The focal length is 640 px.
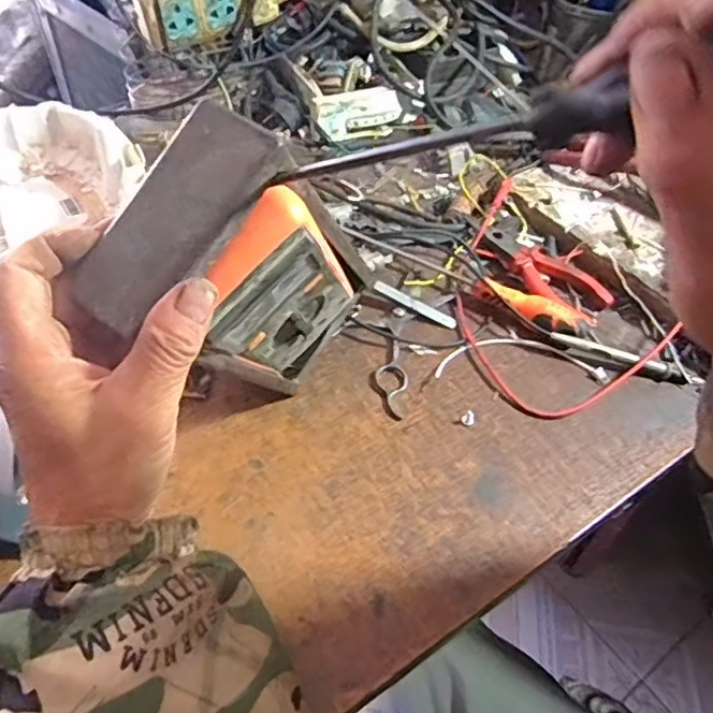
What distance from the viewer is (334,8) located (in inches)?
27.51

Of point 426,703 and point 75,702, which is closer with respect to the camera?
point 75,702

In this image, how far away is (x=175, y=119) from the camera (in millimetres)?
678

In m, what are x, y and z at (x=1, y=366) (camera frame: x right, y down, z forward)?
(-0.143, 0.004, 0.257)

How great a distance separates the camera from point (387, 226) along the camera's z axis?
0.576 metres

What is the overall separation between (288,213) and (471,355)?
0.256 meters

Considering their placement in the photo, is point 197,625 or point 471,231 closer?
point 197,625

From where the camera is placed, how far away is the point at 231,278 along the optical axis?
28.4 cm

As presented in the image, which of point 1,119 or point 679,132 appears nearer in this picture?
point 679,132

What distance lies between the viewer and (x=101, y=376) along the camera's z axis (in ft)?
0.879

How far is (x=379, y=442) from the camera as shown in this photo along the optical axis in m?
0.444

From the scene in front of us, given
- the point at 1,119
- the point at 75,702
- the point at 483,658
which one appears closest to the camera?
the point at 75,702

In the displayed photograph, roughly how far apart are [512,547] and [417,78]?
511 mm

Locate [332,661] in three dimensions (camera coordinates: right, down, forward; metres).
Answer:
(-0.013, 0.168, 0.354)

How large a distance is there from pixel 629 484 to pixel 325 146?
0.445 m

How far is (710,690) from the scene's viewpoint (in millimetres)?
1132

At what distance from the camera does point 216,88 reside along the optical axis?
2.262 feet

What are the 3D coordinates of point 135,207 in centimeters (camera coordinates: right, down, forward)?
(-9.8, -6.6, 28.3)

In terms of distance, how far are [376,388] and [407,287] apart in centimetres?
10.9

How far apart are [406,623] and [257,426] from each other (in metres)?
0.162

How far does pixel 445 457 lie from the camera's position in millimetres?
443

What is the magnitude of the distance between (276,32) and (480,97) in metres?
0.250

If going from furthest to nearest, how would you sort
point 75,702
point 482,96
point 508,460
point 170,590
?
point 482,96 → point 508,460 → point 170,590 → point 75,702
